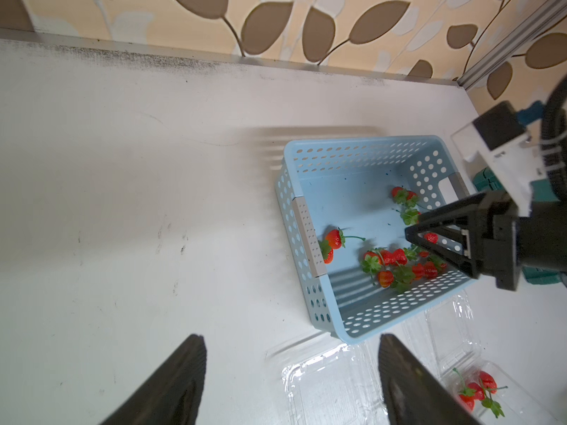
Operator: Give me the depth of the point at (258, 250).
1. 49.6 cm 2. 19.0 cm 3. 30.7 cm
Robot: 3.
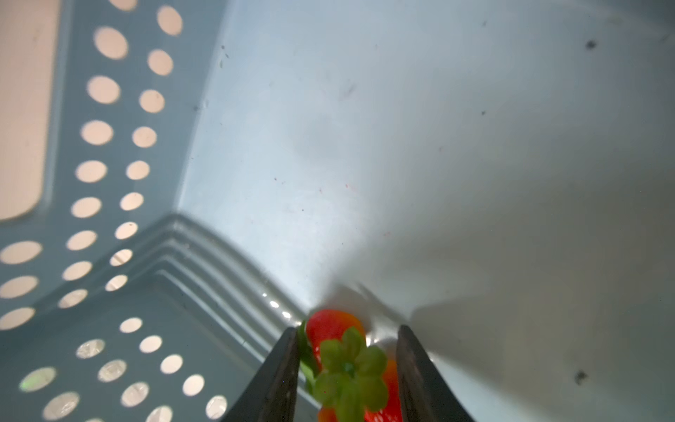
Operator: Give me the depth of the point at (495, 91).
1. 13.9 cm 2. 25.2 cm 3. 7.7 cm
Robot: 3.
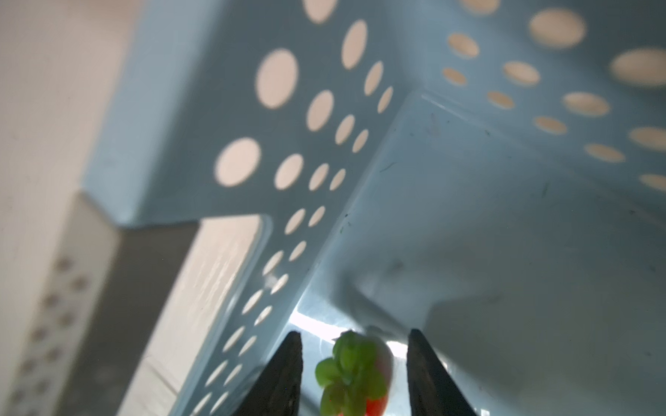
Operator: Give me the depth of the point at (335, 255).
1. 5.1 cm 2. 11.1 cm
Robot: 2.
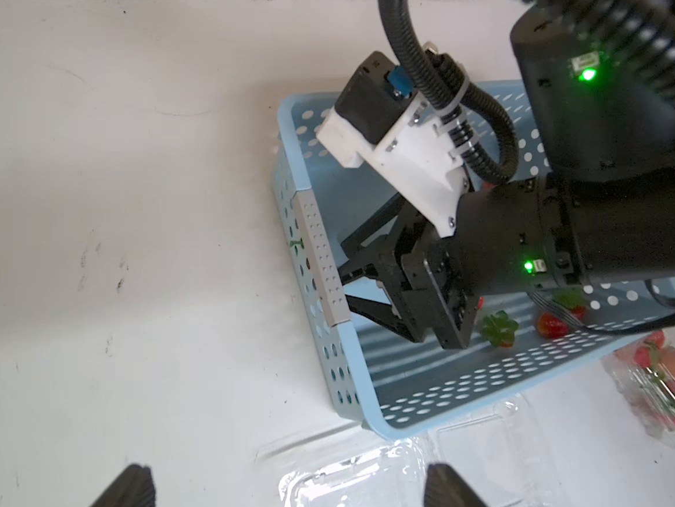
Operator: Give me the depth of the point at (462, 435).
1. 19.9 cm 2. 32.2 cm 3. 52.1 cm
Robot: 2.
